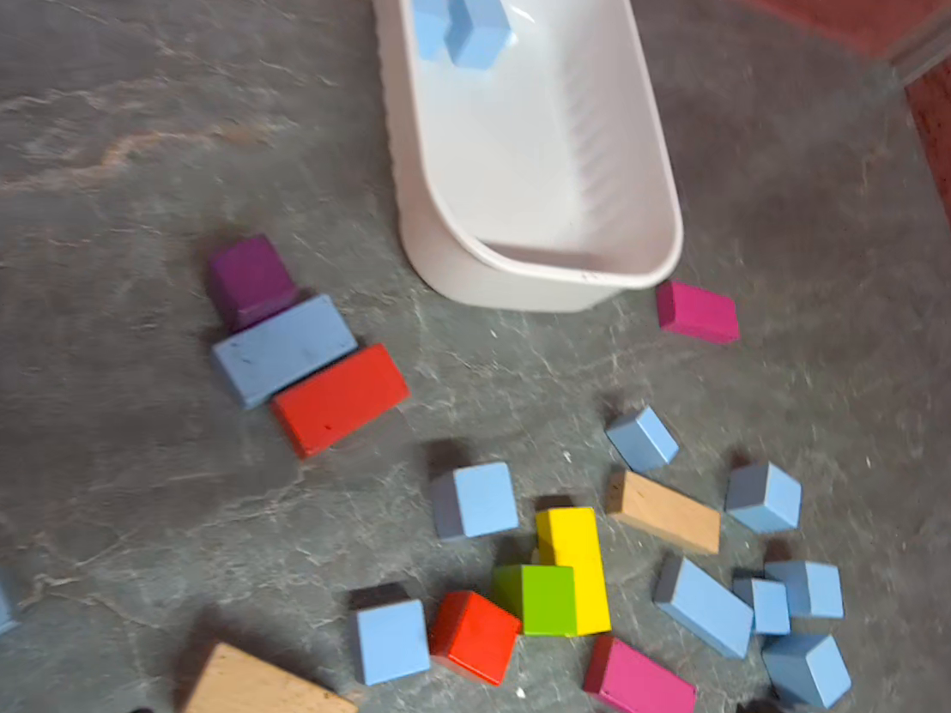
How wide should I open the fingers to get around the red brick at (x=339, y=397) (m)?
Approx. 0.031 m

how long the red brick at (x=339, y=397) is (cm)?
Approx. 6.3 cm

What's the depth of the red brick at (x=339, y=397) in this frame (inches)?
Approx. 10.8 in

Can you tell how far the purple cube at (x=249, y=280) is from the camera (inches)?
Approx. 10.1 in

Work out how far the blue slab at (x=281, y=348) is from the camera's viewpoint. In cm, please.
Approx. 26.8 cm

